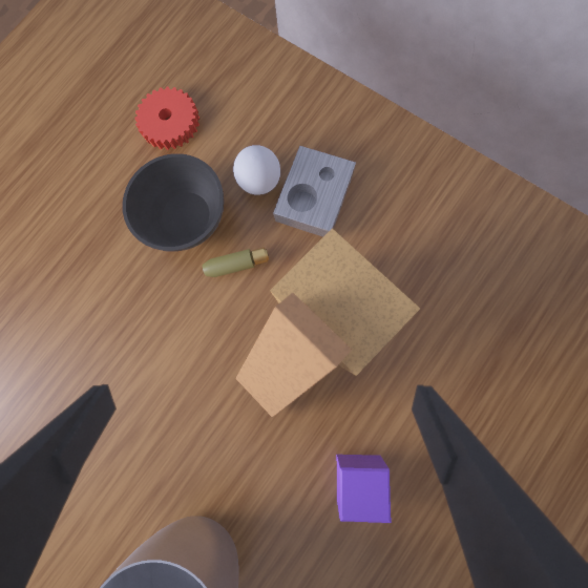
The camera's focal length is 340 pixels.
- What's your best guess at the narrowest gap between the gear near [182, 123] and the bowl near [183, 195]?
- 3.2 centimetres
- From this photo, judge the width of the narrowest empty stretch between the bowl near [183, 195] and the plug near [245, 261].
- 1.5 centimetres
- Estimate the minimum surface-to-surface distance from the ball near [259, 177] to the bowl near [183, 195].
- 1.4 centimetres
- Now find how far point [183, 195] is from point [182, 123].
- 6.8 centimetres
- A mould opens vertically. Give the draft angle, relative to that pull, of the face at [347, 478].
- 87 deg
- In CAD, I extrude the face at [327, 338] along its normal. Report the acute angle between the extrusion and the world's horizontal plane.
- 60 deg
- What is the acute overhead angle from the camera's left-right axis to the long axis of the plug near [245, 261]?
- 14 deg
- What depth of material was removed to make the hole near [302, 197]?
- 1.6 centimetres
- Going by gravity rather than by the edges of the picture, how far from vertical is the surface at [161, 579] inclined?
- 90 deg
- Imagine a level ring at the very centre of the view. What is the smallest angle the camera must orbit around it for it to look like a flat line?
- 80 deg
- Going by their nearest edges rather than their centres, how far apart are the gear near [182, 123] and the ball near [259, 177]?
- 6.1 centimetres
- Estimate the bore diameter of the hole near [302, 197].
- 2.6 centimetres
